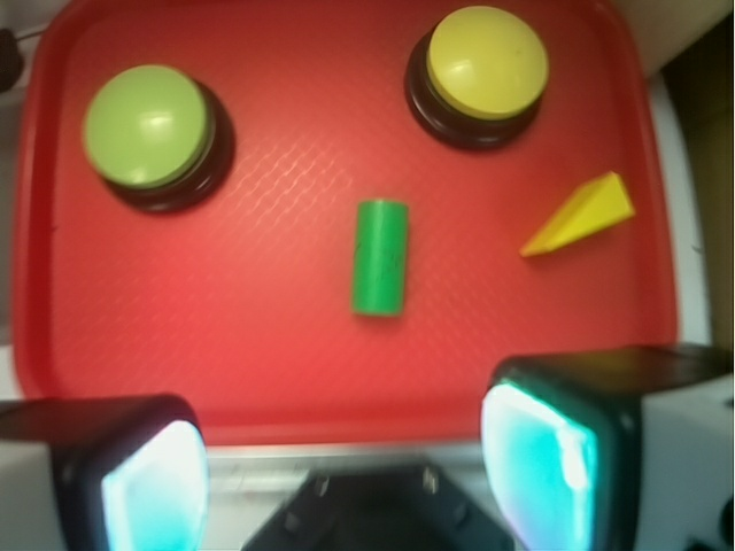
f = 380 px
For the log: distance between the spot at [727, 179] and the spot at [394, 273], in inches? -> roughly 9.6 inches
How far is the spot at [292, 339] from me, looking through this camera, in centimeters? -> roughly 22.4 centimeters
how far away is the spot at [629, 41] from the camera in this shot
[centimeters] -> roughly 23.6 centimeters
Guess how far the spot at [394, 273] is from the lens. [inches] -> roughly 8.0 inches
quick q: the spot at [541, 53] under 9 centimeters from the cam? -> no
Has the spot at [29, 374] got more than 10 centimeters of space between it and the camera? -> yes
